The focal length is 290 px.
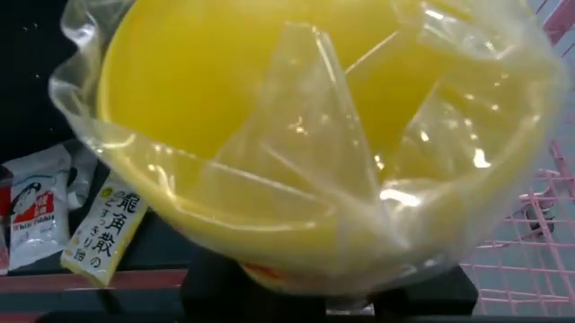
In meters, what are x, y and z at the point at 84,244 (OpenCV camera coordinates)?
(-0.342, 0.139, 0.501)

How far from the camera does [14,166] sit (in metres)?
0.599

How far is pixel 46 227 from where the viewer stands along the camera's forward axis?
0.537 meters

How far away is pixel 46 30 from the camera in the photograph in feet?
1.470

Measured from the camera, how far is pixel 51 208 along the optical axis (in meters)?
0.543

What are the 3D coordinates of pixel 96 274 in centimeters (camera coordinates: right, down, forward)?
(-30.2, 18.0, 47.2)

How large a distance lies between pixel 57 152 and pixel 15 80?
0.465 feet

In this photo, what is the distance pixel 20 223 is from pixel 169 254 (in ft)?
1.052

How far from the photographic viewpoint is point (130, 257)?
0.489m

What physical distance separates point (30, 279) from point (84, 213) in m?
0.143

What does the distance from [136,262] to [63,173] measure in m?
0.248

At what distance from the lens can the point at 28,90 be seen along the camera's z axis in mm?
549

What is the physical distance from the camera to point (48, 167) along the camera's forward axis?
58.8 centimetres

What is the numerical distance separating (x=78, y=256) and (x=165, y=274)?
161mm

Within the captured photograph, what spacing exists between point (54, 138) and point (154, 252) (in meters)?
0.415

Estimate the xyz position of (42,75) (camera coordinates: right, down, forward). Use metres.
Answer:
(-0.426, -0.152, 0.519)

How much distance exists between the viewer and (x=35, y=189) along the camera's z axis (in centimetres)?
56.8

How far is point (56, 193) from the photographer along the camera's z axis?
0.552m
